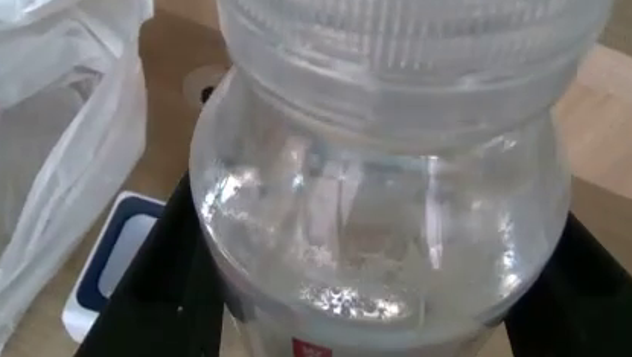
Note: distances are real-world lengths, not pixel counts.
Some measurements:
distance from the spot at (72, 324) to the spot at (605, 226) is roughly 44.0 cm
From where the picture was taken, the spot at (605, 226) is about 44.2 cm away.
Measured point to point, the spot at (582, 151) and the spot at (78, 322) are 42.4 cm apart.
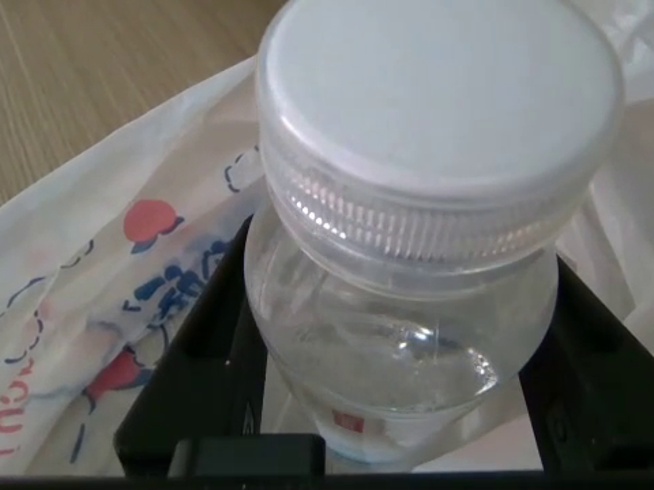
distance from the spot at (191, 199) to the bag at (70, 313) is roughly 8.2 cm
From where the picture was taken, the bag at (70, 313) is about 22.3 cm away.
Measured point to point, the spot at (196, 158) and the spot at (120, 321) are 9.8 cm apart.
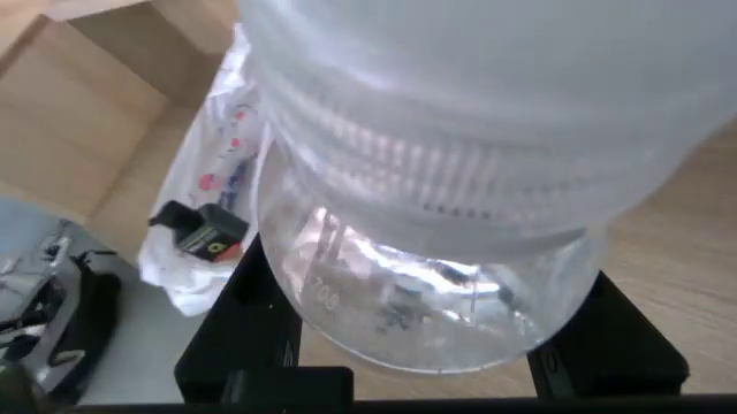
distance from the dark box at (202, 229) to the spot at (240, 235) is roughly 4.2 cm
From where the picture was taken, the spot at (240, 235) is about 44.4 cm away.
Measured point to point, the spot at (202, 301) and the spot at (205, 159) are 21.2 cm apart.
